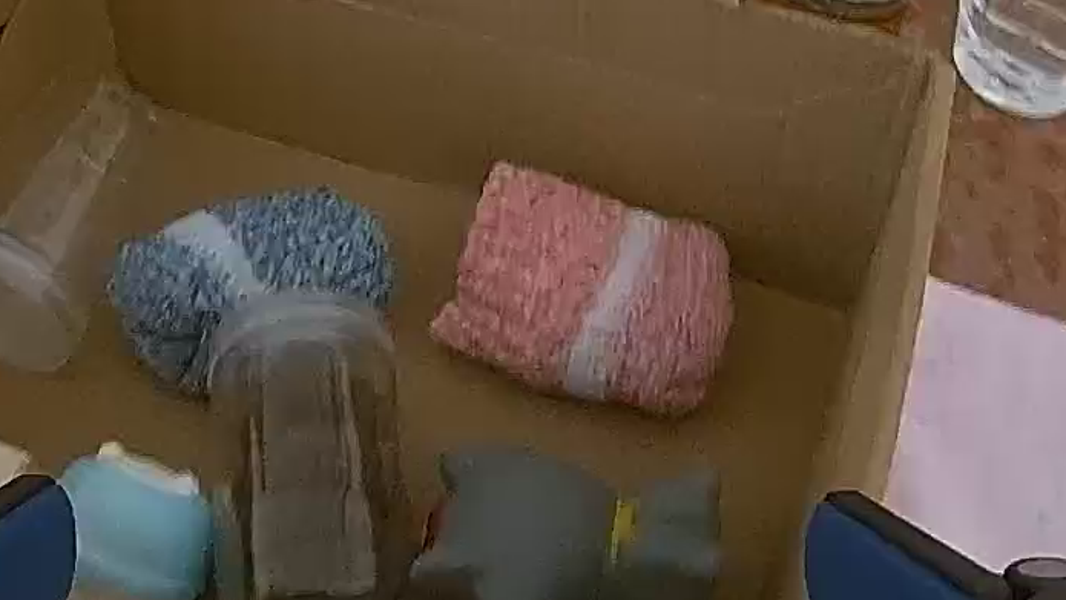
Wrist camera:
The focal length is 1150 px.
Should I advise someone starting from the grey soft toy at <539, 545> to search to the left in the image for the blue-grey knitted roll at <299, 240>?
yes
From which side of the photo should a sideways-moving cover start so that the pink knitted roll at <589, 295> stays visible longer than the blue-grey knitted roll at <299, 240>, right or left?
left
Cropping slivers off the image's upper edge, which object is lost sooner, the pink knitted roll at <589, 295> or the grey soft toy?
the pink knitted roll
